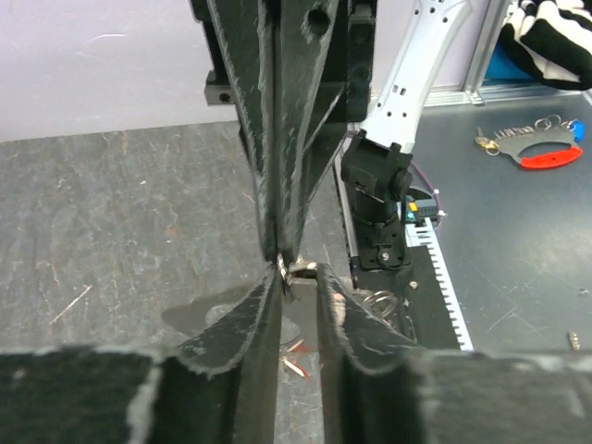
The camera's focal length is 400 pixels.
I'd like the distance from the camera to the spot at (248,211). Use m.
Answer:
0.637 m
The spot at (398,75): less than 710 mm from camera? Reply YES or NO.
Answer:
YES
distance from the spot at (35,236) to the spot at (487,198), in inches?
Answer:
28.0 in
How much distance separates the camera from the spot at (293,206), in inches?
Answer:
5.4 in
